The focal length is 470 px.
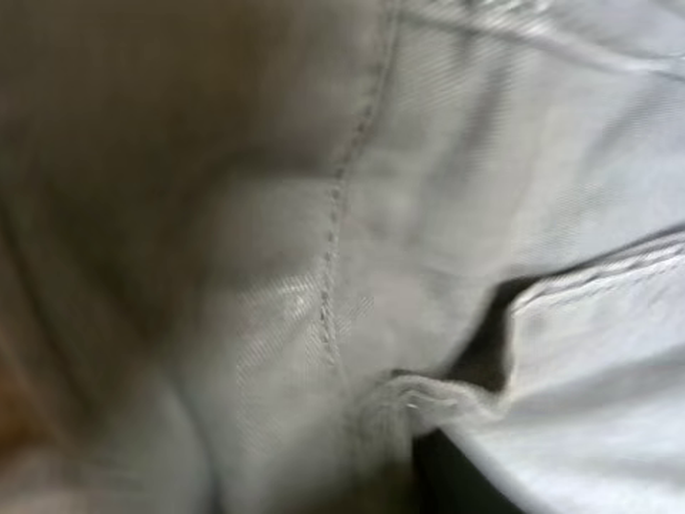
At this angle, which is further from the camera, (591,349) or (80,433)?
(591,349)

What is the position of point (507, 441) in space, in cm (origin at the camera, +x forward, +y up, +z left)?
(13.1, -5.2, -4.6)

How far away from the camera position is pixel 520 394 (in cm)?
13.2

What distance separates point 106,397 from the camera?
0.09 m

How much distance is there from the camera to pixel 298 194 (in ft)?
0.33

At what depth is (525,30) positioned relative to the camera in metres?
0.12

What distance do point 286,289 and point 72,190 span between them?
0.145 ft

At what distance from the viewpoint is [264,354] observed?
9.6 centimetres

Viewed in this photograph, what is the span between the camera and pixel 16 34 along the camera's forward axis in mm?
74

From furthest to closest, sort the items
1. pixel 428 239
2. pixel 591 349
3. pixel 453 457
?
pixel 591 349 > pixel 428 239 > pixel 453 457

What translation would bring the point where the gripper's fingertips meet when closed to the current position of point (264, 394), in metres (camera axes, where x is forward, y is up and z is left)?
(0.001, 0.005, 0.013)

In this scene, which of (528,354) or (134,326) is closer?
(134,326)

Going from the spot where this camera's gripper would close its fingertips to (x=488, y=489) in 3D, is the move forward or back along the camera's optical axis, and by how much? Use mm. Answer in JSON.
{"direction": "back", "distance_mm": 34}

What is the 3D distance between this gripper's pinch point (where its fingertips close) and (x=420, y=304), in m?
0.04

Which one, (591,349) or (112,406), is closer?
(112,406)

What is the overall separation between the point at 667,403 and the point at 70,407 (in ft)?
0.59

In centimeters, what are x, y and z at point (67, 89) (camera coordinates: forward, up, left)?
(7.9, 2.9, 4.8)

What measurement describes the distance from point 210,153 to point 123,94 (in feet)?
0.06

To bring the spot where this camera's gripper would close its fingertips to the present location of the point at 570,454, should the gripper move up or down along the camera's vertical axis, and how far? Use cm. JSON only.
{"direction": "down", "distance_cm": 2.7}

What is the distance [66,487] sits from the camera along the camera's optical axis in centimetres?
8.7

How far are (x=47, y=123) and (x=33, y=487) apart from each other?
2.66 inches

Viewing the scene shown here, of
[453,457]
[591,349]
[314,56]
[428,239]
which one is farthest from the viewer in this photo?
[591,349]

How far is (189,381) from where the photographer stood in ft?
0.30

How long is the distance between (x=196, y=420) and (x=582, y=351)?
0.11 m

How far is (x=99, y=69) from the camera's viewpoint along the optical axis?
80mm

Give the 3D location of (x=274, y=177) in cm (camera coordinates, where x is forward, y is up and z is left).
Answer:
(9.6, 1.6, 1.4)
